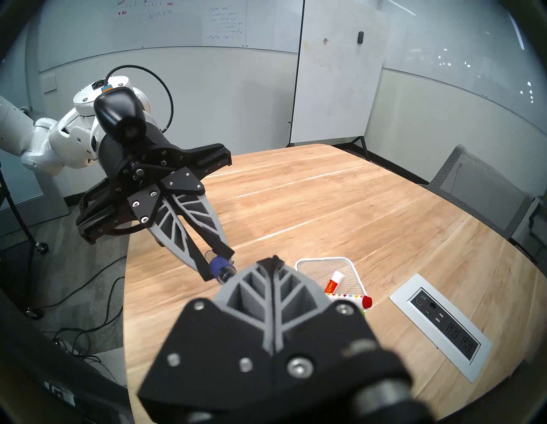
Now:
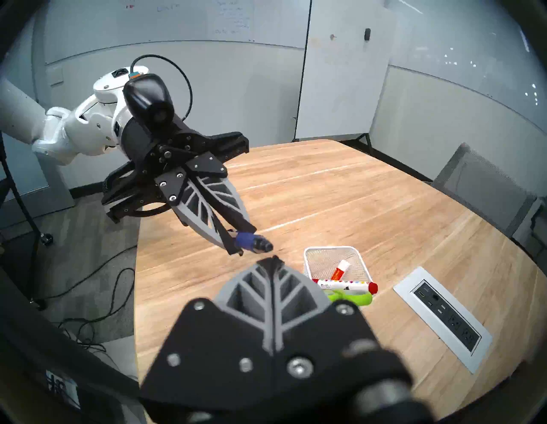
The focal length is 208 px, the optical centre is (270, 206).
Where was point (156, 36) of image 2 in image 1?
[148, 43]
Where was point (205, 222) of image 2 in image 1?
[179, 245]
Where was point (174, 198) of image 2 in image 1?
[147, 219]
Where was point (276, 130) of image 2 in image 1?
[271, 136]
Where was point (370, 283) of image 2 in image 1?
[364, 296]
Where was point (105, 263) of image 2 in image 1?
[100, 272]
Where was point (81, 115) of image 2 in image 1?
[64, 128]
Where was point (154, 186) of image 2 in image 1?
[128, 205]
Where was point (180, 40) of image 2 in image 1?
[173, 46]
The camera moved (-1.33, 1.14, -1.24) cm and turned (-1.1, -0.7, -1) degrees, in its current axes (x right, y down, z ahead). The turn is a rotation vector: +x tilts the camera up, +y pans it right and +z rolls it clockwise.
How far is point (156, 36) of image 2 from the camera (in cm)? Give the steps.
Same point in image 1: (148, 43)
Lens distortion: too large to triangulate
Depth by eye ≈ 132.9 cm
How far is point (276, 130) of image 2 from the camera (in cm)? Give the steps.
Same point in image 1: (271, 136)
Lens distortion: small
Corrected for the turn = (271, 136) rotated by (1.1, 0.7, 1) degrees = (275, 132)
Shift in y = 132 - 130 = 2 px, too small to triangulate
Depth by eye ≈ 232.3 cm
